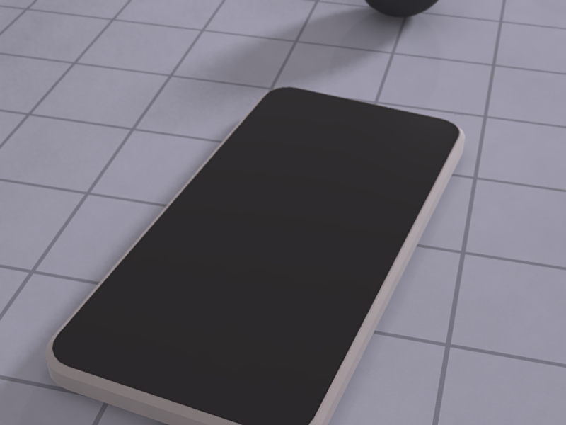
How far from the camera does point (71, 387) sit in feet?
0.81

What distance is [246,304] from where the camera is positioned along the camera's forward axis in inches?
10.44

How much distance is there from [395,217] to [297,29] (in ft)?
0.48

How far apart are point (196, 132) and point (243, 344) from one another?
118 millimetres

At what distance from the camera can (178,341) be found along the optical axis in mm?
253

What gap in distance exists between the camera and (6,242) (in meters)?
0.30

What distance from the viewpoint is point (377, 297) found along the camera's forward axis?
0.27m

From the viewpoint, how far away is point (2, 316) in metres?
0.27

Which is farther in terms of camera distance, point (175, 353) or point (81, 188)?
point (81, 188)

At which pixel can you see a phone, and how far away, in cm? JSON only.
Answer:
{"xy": [264, 267], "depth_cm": 27.8}

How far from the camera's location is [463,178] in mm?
328

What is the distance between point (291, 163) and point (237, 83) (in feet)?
0.23

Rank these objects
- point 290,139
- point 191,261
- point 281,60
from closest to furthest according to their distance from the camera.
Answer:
point 191,261
point 290,139
point 281,60

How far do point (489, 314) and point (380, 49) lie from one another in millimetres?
161

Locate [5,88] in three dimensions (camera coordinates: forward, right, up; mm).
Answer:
(375, -107, 48)

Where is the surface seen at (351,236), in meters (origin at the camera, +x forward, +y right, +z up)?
(0.289, 0.020, -0.007)

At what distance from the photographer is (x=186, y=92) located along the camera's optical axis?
14.70 inches

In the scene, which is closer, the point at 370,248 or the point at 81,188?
the point at 370,248
